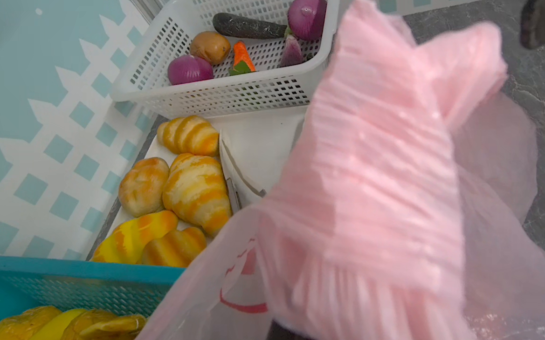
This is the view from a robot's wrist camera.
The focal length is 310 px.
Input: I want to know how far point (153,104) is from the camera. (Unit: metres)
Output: 0.491 metres
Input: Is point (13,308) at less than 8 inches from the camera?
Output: No
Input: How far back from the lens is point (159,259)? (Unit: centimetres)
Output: 37.5 centimetres
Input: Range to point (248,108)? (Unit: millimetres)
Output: 474 millimetres
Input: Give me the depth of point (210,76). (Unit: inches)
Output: 21.7 inches
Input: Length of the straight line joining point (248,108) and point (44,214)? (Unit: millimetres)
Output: 311 millimetres
